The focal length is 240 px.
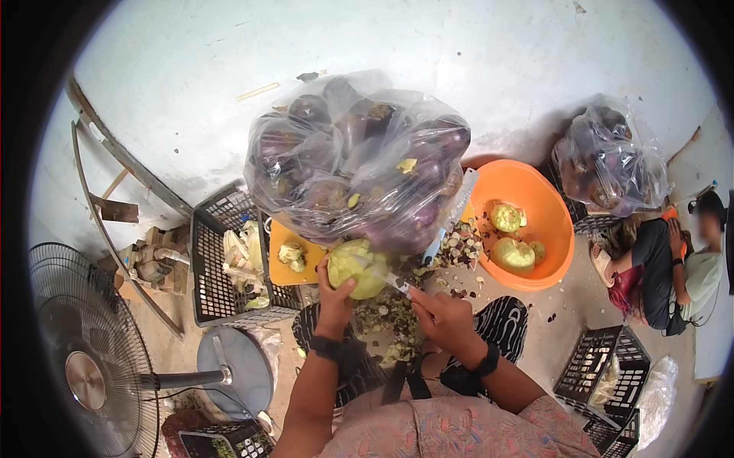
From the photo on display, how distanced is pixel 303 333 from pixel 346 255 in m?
0.188

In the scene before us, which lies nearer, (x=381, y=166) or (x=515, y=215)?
(x=381, y=166)

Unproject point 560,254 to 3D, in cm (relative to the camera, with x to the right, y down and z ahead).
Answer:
(67.3, 4.6, 73.6)

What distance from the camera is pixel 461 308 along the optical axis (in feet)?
1.022

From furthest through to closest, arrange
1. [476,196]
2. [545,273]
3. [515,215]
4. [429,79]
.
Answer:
[476,196] > [515,215] > [545,273] > [429,79]

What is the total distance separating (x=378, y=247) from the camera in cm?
47.6

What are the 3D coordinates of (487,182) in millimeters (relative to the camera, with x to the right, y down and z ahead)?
(426, -258, 923)

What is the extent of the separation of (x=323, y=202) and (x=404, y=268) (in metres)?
0.283

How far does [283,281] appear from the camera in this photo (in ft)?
1.933

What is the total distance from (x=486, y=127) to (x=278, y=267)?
2.852ft

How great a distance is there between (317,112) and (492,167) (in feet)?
2.383

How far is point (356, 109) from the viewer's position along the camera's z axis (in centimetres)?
44.6

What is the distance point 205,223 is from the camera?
74.4 centimetres

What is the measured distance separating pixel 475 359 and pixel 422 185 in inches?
11.76

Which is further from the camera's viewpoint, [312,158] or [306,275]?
[306,275]

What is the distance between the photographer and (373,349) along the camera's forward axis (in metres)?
0.787

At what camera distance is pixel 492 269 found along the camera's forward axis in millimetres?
686

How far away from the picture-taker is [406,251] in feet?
1.801

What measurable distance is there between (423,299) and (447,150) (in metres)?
0.269

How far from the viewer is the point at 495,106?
66.0cm

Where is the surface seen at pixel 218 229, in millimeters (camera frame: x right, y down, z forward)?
(-725, -53, 814)

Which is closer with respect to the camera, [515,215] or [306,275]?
[306,275]

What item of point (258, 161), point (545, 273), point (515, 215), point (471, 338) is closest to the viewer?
point (471, 338)
